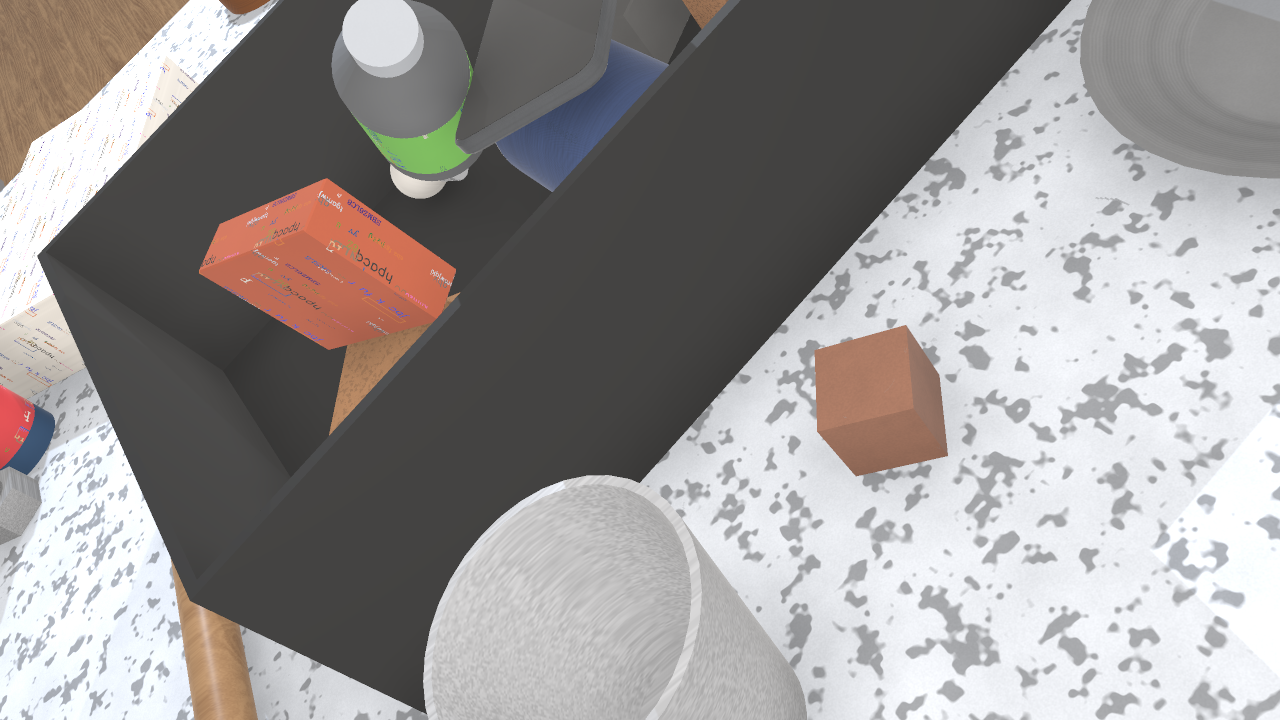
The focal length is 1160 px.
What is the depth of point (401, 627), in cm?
42.3
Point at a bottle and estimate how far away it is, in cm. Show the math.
Position in the image: (405, 84)
Edge pixels: (340, 97), (470, 81)
Size in pixels = sqrt((470 - 340)^2 + (97 - 81)^2) = 131 px
Physical size: about 5.5 cm
Distance = focal length * physical size / size in pixels = 1160 * 5.5 / 131 = 48.7 cm
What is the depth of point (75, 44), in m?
3.480
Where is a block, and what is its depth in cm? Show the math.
Position in the image: (879, 402)
Edge pixels: (863, 337), (892, 467)
Size in pixels = sqrt((892 - 863)^2 + (467 - 337)^2) = 133 px
Physical size: about 4.6 cm
Distance = focal length * physical size / size in pixels = 1160 * 4.6 / 133 = 40.1 cm
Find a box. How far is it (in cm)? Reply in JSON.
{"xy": [328, 267], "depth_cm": 48.9}
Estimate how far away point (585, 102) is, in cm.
47.9
